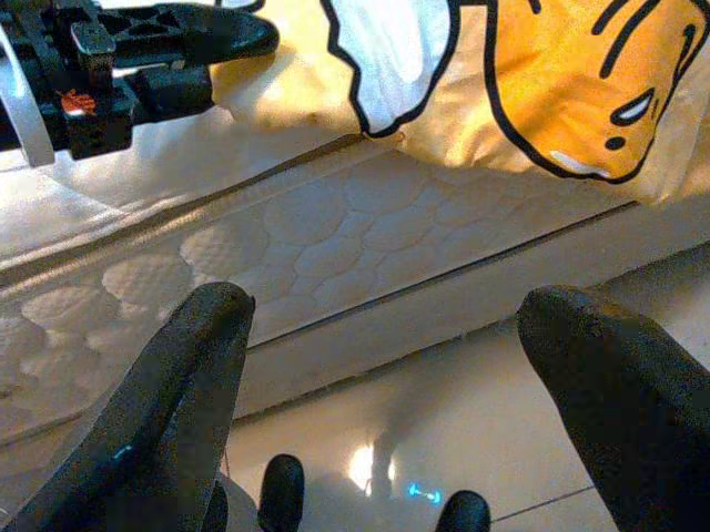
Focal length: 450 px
For this image, is the camera closer to the spot at pixel (592, 229) or not, when compared with the spot at pixel (20, 354)?
No.
Depth to the mattress at (366, 243), please. Report lengths in cm. Digits only.
39.4
Which of the spot at pixel (364, 173) and the spot at pixel (327, 482) is the camera farther from?
spot at pixel (327, 482)
I want to know how far the spot at pixel (297, 420) is from the camera. Report lengths in cm. Digits only.
71.6
